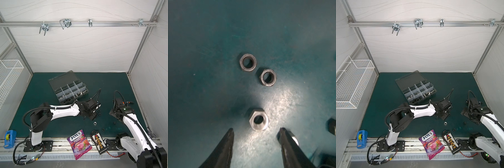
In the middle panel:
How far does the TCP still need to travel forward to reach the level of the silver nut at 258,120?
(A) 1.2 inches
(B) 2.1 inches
A
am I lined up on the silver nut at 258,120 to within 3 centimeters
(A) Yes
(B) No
A
